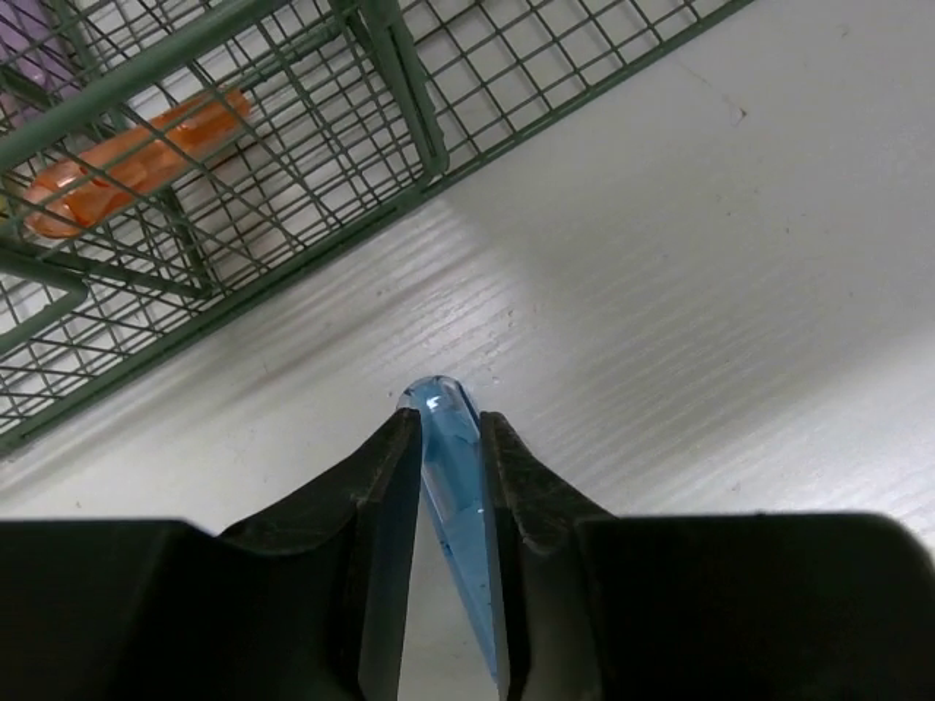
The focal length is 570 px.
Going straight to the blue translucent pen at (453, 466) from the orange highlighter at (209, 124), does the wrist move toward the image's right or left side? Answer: right
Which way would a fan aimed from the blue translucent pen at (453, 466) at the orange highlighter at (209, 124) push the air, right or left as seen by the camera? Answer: left
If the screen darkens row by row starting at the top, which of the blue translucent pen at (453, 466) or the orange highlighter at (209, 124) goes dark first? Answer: the orange highlighter
